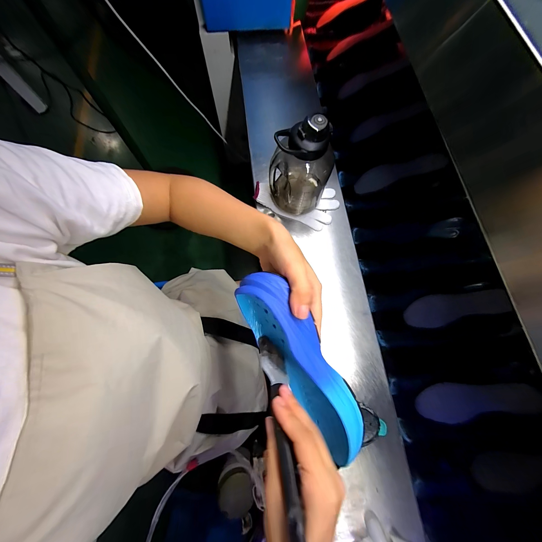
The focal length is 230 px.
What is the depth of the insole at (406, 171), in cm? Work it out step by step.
Edge pixels: (354, 190), (446, 157)
Actual size ≈ 27.7 cm
Apparent size = √((446 − 354)² + (190 − 157)²) = 98 px
Distance from the camera = focal length × actual size / apparent size = 230 × 27.7 / 98 = 65.0 cm
